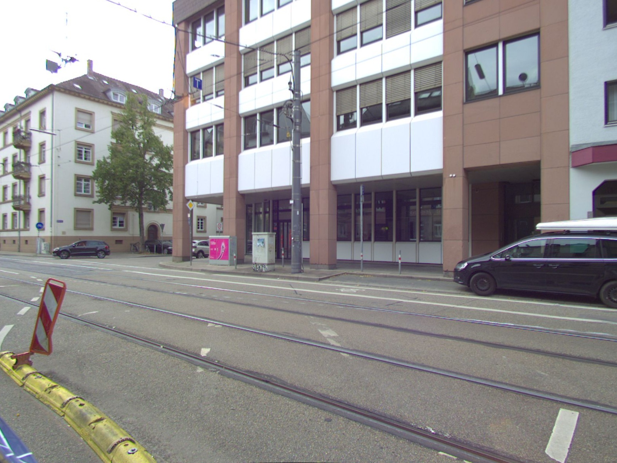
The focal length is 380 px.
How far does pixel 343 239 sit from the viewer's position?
72.1 ft

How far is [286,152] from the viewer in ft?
60.8

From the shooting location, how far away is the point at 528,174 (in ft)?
48.1

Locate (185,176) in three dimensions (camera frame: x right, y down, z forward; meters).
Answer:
(-7.60, -3.31, 23.49)

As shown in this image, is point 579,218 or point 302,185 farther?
point 302,185

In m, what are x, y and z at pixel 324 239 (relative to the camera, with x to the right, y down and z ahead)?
(0.71, 0.36, 16.89)

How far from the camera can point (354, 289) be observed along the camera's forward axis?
12381 mm

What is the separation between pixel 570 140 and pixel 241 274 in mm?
12702

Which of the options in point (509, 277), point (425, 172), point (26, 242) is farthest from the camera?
point (26, 242)

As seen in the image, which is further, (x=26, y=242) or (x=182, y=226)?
(x=26, y=242)

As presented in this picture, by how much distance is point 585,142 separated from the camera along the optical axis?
37.6ft

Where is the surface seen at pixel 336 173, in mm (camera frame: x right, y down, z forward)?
(1200, -2474, 16791)

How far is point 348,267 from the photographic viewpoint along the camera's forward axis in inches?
740

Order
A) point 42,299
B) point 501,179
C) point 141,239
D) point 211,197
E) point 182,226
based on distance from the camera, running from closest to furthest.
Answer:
1. point 42,299
2. point 501,179
3. point 211,197
4. point 182,226
5. point 141,239

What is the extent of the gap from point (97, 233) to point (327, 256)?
3062 cm

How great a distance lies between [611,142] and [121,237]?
133ft

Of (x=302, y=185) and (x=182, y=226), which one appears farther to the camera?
(x=182, y=226)

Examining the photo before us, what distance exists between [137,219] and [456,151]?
120ft

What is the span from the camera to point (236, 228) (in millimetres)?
20513

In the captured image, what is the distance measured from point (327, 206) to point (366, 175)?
7.26 ft

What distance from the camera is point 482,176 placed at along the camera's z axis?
15.2 m

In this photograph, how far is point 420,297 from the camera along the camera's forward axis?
10.4 m

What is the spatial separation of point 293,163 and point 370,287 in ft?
25.5
